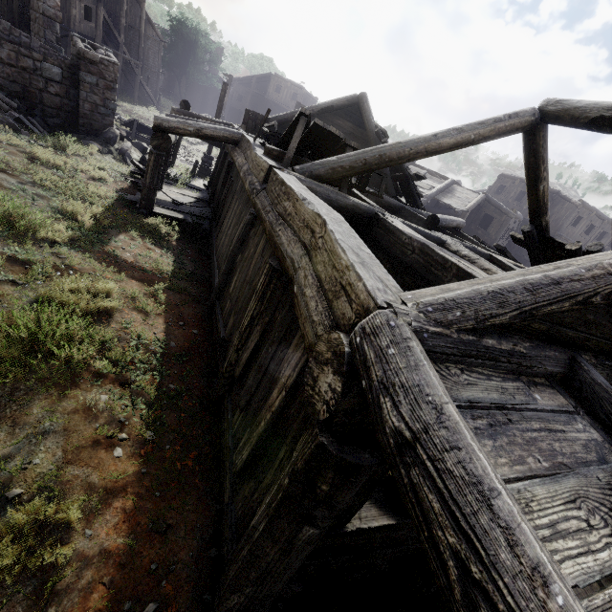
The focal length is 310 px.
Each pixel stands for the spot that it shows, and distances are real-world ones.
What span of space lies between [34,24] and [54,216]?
17515 millimetres

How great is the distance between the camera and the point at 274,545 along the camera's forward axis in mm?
2398

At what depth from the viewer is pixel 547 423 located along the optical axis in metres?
2.13

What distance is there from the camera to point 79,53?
1157cm

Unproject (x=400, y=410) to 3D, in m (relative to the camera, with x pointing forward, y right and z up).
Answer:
(1.55, 0.48, -0.53)

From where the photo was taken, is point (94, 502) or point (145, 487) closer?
point (94, 502)

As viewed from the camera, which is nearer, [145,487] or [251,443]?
[251,443]

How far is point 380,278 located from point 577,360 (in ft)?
6.75

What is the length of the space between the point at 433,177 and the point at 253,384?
24.1 metres

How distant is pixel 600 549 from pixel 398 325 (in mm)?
1392

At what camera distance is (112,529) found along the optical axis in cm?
315

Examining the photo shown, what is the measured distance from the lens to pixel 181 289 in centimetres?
688

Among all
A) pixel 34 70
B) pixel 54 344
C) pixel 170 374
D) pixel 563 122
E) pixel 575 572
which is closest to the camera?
pixel 575 572

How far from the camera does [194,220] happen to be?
10.2 m

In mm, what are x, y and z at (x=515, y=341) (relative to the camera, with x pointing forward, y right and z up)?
(2432, 1668, -285)

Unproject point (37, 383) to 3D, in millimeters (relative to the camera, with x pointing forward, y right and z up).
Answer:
(3812, -3342, -971)

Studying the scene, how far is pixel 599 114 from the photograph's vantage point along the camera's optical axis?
515 cm

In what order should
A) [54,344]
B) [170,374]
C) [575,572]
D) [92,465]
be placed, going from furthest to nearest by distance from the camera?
[170,374], [54,344], [92,465], [575,572]

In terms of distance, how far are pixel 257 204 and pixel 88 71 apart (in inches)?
496

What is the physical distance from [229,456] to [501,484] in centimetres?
326

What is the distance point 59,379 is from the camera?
13.0 ft

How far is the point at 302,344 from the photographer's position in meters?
2.84

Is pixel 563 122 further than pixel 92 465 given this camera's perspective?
Yes
